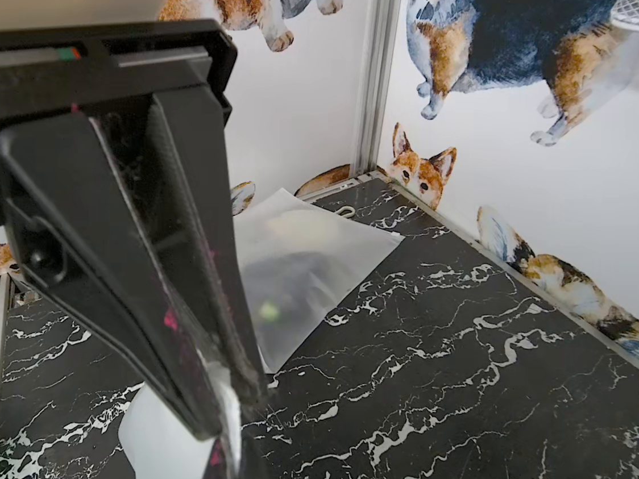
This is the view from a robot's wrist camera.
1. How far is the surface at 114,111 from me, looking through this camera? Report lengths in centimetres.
Roughly 8.2 centimetres from the viewpoint.
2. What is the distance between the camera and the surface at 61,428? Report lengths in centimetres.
Looks like 39.3 centimetres.
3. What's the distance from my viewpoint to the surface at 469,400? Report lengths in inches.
Estimated at 18.5 inches.
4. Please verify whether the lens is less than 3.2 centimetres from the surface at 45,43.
No.
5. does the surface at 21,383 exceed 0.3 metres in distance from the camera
Yes.
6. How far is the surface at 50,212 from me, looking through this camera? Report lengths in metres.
Maybe 0.064 metres.
